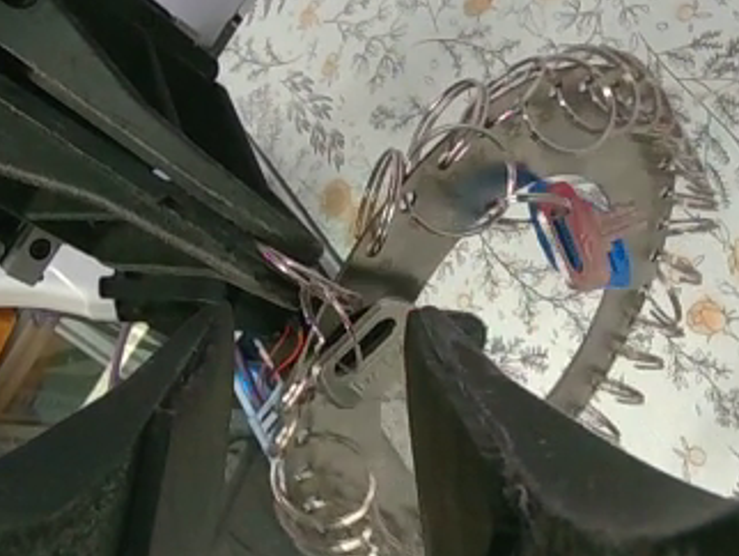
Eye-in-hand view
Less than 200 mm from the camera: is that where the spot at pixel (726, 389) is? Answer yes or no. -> no
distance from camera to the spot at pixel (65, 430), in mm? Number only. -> 92
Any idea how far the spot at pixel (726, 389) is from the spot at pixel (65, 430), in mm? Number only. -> 395
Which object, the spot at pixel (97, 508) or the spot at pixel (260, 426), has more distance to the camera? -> spot at pixel (260, 426)
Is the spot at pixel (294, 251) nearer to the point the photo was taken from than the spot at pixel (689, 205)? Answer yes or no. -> yes
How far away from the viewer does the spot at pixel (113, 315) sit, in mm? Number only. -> 534
